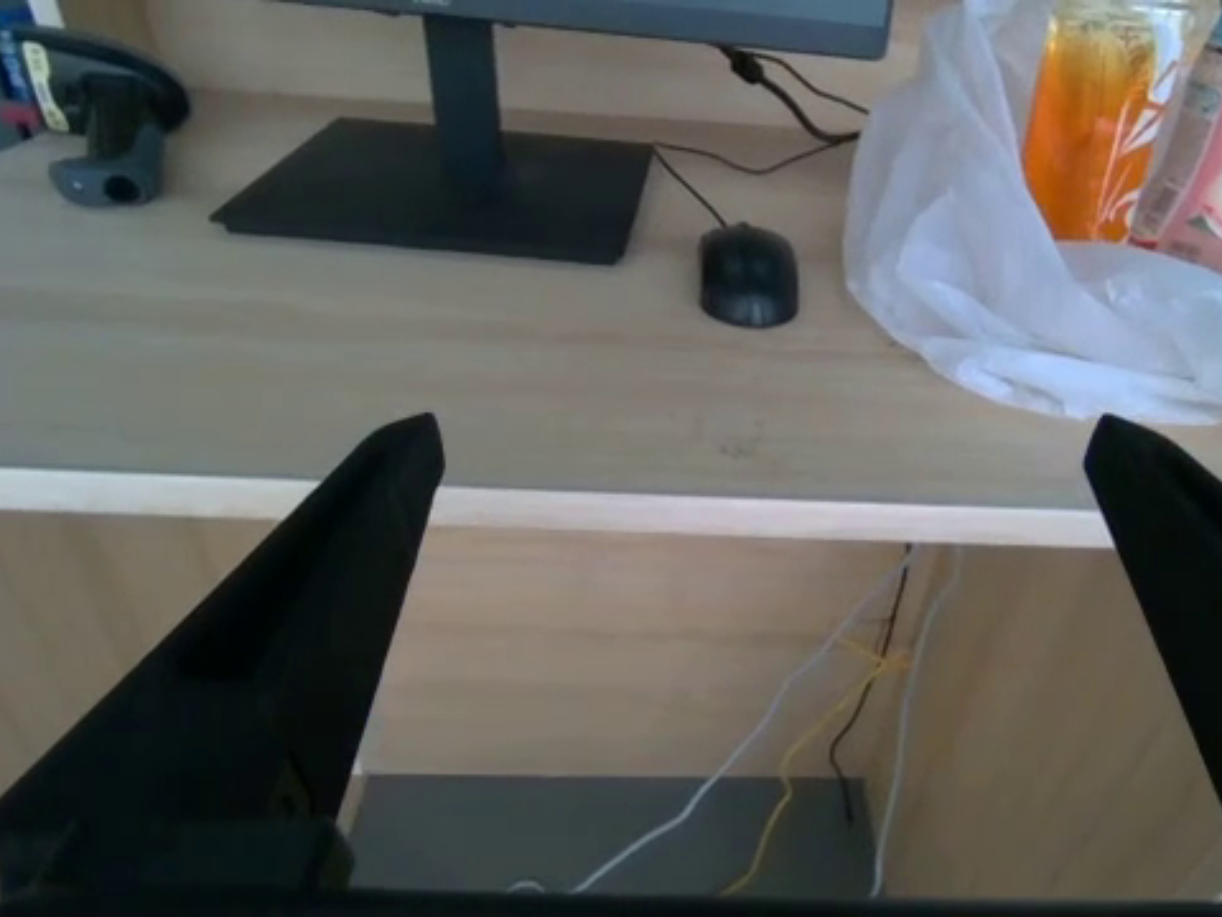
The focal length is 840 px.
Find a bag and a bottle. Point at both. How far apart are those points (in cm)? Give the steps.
Bag: at (1080, 329), depth ≈ 35.9 cm
Bottle: at (1113, 47), depth ≈ 36.9 cm
Offset in the image plane ≈ 13.0 cm
Depth offset = 36.9 - 35.9 = 1.0 cm
Straight-line distance = √(offset in the image plane² + depth offset²) = √(13.0² + 1.0²) = 13.0 cm
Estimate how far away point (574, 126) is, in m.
0.64
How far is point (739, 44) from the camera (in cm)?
44.4
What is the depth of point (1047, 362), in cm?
36.0
